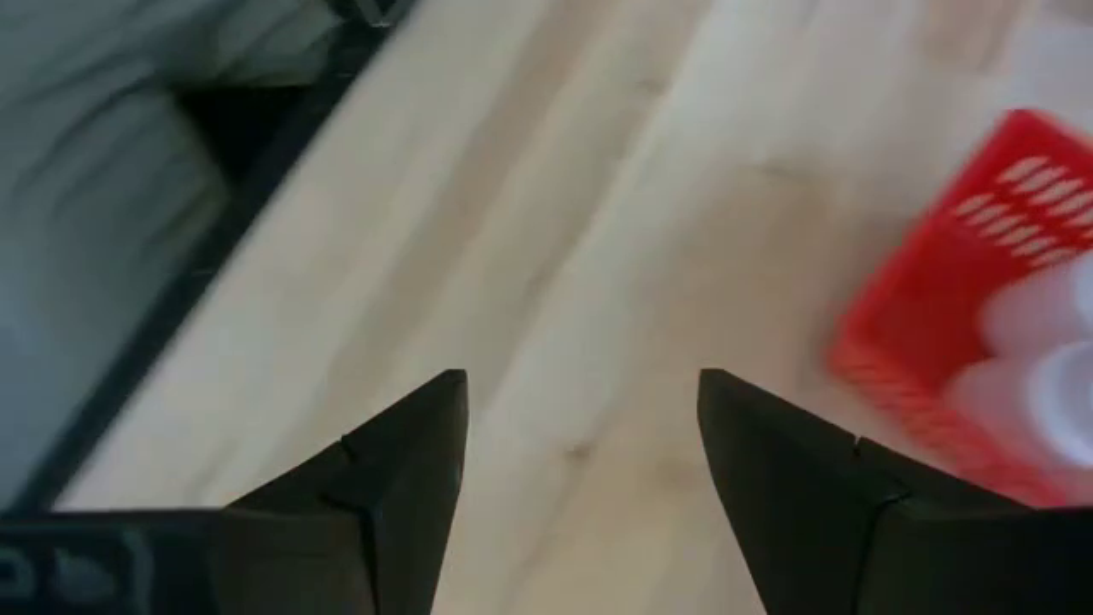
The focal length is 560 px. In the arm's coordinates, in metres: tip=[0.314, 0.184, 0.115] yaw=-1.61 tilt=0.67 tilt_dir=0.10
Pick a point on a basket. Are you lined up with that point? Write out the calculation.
Basket: pixel (1008, 224)
Spot straight below the gripper: (602, 440)
Error right in the picture ≈ 0.161 m
Error up in the picture ≈ 0.080 m
Picture right, in the arm's axes = (cos(yaw), sin(yaw)) = (cos(-1.61), sin(-1.61)) = (-0.039, -0.999)
Picture up, in the arm's axes = (-sin(yaw), cos(yaw)) = (0.999, -0.039)
Move = error right × picture right + error up × picture up = 0.161 × (-0.039, -0.999) + 0.080 × (0.999, -0.039) = (0.074, -0.164) m
New position = tip + move = (0.314, 0.184) + (0.074, -0.164) = (0.388, 0.020) m
Distance to move = √(0.074² + (-0.164)²) = 0.180 m
Lined up (within 0.02 m)? 0.180 ≥ 0.02, so no
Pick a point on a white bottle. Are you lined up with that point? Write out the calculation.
White bottle: pixel (1037, 313)
Spot straight below the gripper: (602, 440)
Error right in the picture ≈ 0.155 m
Error up in the picture ≈ 0.041 m
Picture right, in the arm's axes = (cos(yaw), sin(yaw)) = (cos(-1.61), sin(-1.61)) = (-0.039, -0.999)
Picture up, in the arm's axes = (-sin(yaw), cos(yaw)) = (0.999, -0.039)
Move = error right × picture right + error up × picture up = 0.155 × (-0.039, -0.999) + 0.041 × (0.999, -0.039) = (0.035, -0.156) m
New position = tip + move = (0.314, 0.184) + (0.035, -0.156) = (0.349, 0.028) m
Distance to move = √(0.035² + (-0.156)²) = 0.160 m
Lined up (within 0.02 m)? 0.160 ≥ 0.02, so no
